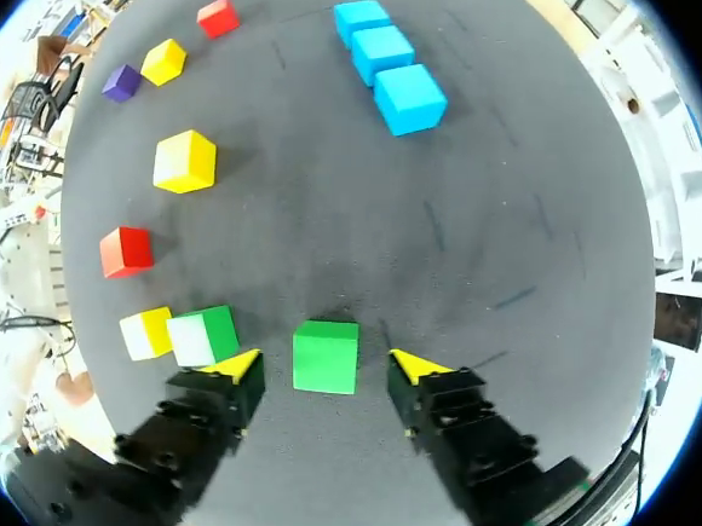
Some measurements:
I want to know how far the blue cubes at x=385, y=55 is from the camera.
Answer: around 11.0 cm
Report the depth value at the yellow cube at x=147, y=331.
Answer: around 11.8 cm
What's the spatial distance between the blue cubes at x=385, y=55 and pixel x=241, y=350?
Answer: around 20.0 cm
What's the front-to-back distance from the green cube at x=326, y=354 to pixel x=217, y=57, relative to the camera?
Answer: around 3.3 cm
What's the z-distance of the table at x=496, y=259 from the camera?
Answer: around 13.8 cm
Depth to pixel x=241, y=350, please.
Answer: around 14.5 cm
